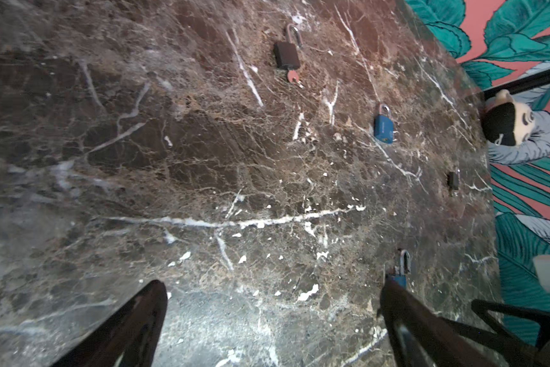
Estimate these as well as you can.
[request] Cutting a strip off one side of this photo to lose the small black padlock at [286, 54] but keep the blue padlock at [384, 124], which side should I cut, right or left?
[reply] left
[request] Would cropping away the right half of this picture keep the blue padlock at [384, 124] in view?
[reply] no
